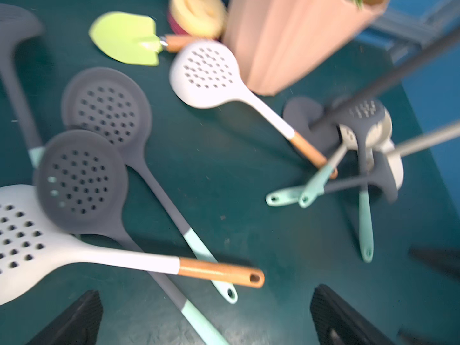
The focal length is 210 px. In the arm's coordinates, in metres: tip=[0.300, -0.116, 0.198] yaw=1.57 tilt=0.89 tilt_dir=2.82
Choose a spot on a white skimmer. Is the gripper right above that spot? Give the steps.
White skimmer: at (2, 245)
Spot straight below the gripper: (152, 272)
Error right in the image ≈ -0.133 m
Error up in the image ≈ 0.024 m
Image right, in the arm's axes = (cos(yaw), sin(yaw)) = (cos(1.57), sin(1.57)) = (0.001, 1.000)
Image up, in the arm's axes = (-sin(yaw), cos(yaw)) = (-1.000, 0.001)
Move = error right × image right + error up × image up = -0.133 × (0.001, 1.000) + 0.024 × (-1.000, 0.001) = (-0.024, -0.133) m
Goal = tip + move = (0.300, -0.116) + (-0.024, -0.133) = (0.276, -0.249) m
Length of the move = √((-0.024)² + (-0.133)²) = 0.135 m
Lined up (within 0.02 m)? 0.135 ≥ 0.02, so no
